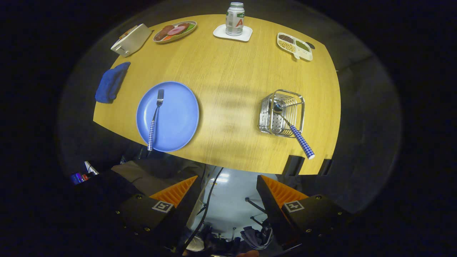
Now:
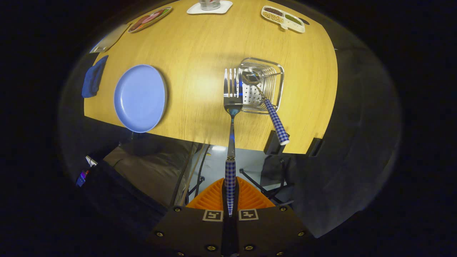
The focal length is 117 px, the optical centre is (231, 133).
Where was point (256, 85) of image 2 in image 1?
[280, 114]
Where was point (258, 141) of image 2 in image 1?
[277, 166]
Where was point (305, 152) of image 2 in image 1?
[317, 172]
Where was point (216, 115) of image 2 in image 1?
[242, 142]
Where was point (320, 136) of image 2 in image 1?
[329, 157]
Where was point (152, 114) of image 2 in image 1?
[177, 135]
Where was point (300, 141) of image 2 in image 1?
[313, 162]
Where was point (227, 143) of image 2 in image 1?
[250, 168]
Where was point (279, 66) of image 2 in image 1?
[300, 97]
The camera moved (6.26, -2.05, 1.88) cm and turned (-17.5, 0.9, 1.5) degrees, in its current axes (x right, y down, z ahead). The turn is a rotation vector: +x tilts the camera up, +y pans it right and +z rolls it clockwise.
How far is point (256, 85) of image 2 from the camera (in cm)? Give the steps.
Same point in image 1: (280, 114)
Lens distortion: too large to triangulate
Depth: about 24.7 cm
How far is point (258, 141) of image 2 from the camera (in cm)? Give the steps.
Same point in image 1: (277, 166)
Lens distortion: too large to triangulate
Depth: about 33.2 cm
